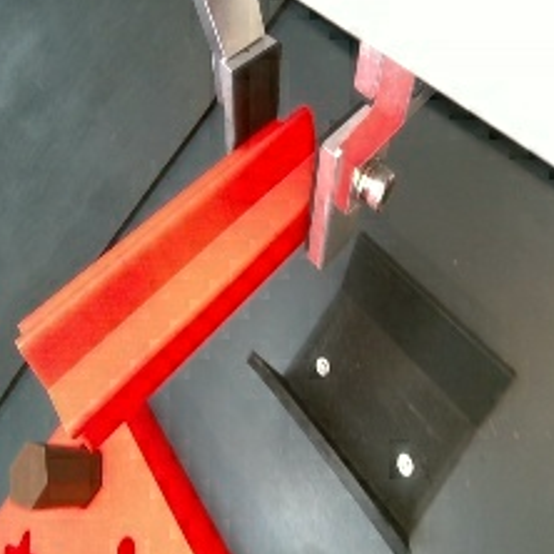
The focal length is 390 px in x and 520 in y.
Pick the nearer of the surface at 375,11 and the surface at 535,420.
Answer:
The surface at 375,11 is nearer the lens.
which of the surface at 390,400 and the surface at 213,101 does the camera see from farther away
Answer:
the surface at 213,101
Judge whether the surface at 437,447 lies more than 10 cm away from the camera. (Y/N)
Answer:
Y
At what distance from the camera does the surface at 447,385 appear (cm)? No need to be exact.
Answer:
Somewhere near 27 cm.
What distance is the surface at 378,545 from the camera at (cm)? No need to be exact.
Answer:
Estimated at 26 cm.
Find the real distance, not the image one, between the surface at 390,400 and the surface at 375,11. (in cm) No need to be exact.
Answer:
It's about 24 cm.
